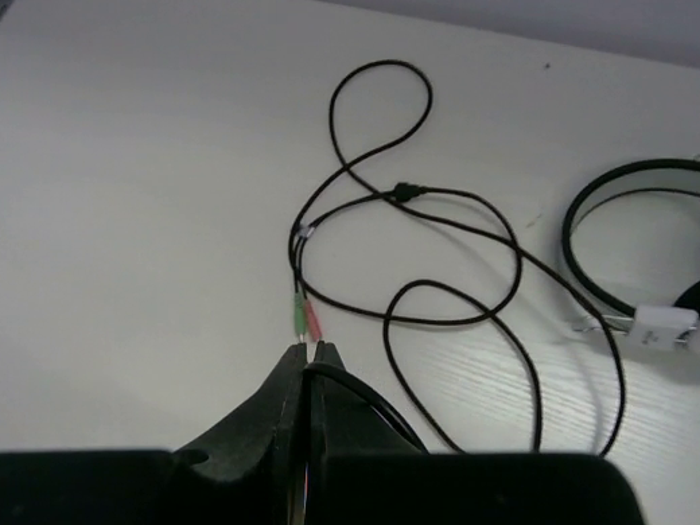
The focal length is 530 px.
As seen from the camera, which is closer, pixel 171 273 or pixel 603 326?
pixel 603 326

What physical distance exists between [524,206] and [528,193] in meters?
0.01

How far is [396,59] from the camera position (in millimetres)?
525

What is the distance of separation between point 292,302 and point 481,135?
8.82 inches

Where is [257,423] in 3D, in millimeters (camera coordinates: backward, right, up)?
(-88, -15, -27)

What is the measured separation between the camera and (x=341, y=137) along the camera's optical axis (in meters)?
0.50

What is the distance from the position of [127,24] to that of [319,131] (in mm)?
275

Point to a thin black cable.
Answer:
(362, 387)

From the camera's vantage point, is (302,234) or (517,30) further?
(517,30)

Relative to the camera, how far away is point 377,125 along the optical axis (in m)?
0.50

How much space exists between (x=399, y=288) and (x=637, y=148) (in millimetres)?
236

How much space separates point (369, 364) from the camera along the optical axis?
1.373 feet

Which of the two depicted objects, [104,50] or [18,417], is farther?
[104,50]

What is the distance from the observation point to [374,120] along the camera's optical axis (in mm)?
503

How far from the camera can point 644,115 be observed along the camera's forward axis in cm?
47.0

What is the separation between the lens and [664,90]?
477 mm

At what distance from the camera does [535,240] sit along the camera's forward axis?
0.44 metres

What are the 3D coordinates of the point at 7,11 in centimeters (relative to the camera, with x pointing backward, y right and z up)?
(-63.1, -41.0, 30.1)
